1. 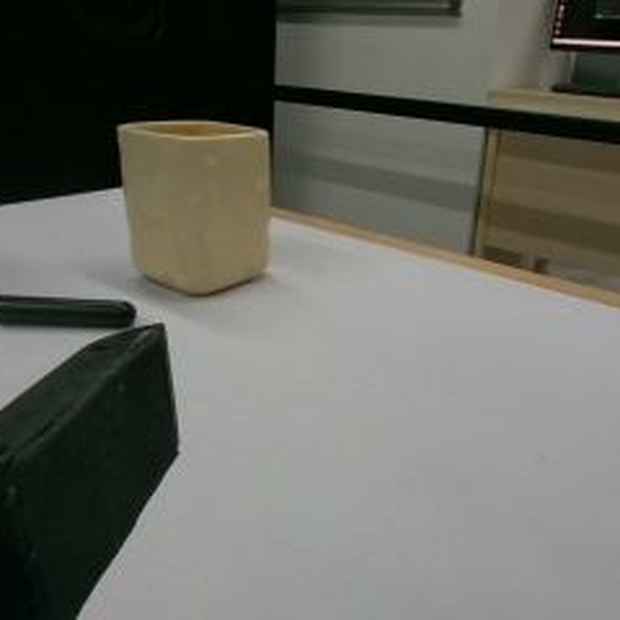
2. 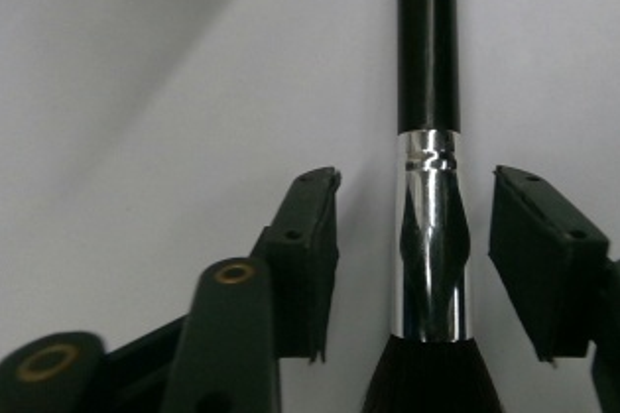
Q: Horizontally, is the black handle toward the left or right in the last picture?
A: Right
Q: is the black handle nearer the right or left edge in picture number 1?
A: Left
